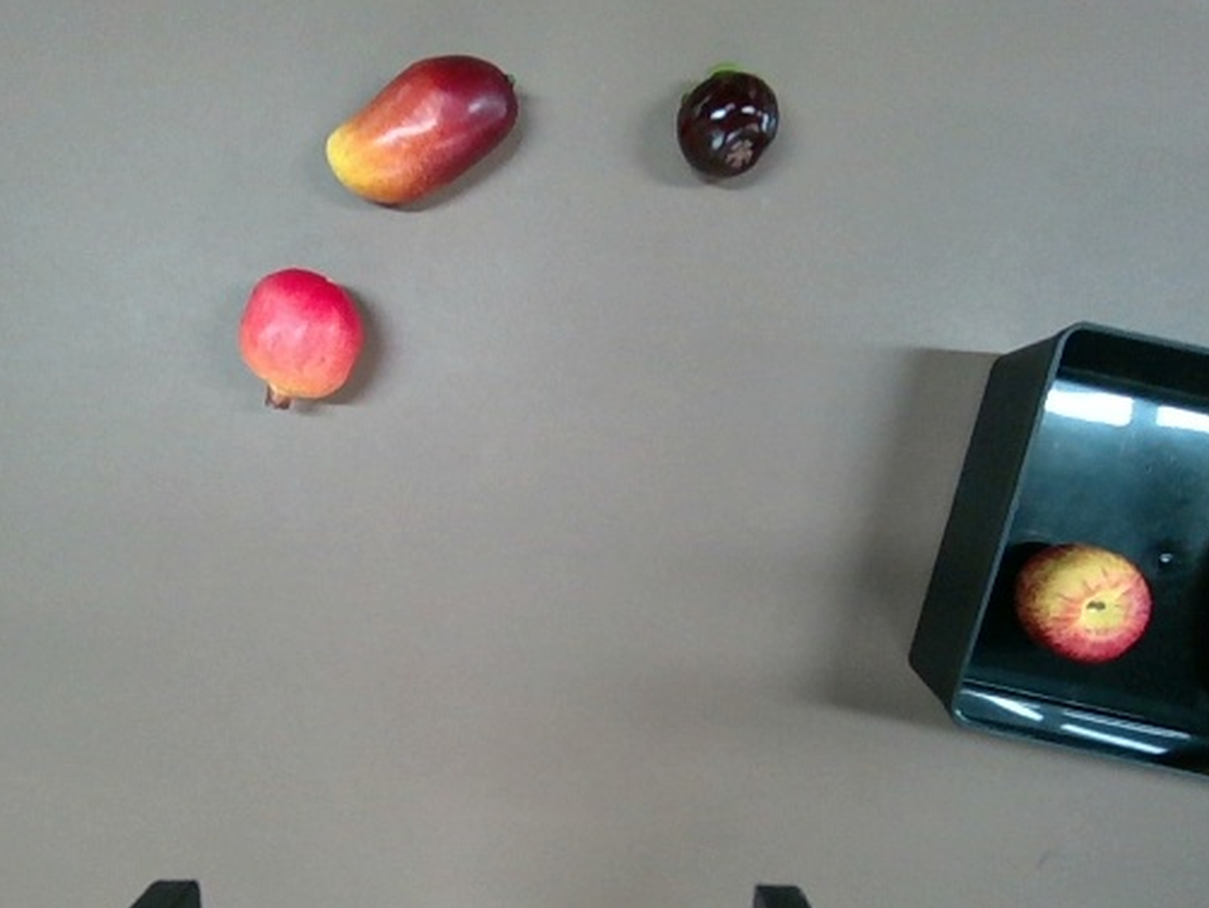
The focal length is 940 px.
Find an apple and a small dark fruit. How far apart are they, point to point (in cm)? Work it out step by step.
Apple: pixel (1082, 596), depth ≈ 57.6 cm
Small dark fruit: pixel (728, 119), depth ≈ 55.2 cm
Gap in the image plane ≈ 36.3 cm
Depth gap = 57.6 - 55.2 = 2.4 cm
Distance = sqrt(gap in the image plane^2 + depth gap^2) = sqrt(36.3^2 + 2.4^2) = 36.4 cm
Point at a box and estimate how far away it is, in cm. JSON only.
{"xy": [1118, 439], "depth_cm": 62.3}
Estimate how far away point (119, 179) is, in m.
0.623
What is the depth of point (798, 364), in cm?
62.3
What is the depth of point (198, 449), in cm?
65.3
